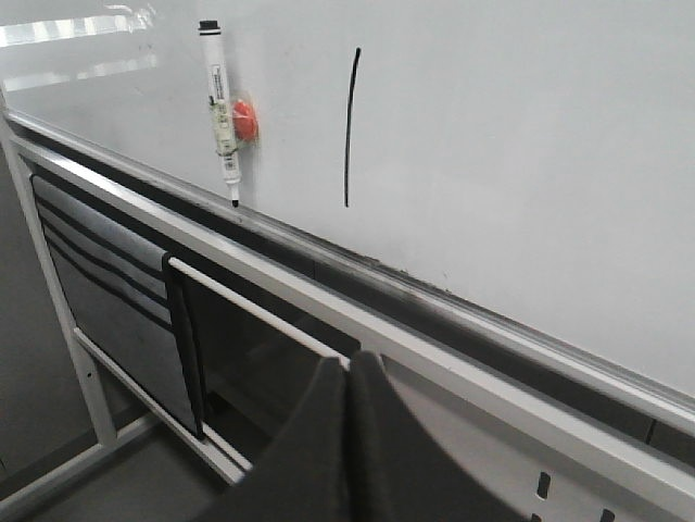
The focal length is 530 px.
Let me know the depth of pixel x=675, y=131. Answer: 21.7 cm
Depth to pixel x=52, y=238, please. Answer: 86.3 cm
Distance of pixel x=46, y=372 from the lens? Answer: 105.7 cm
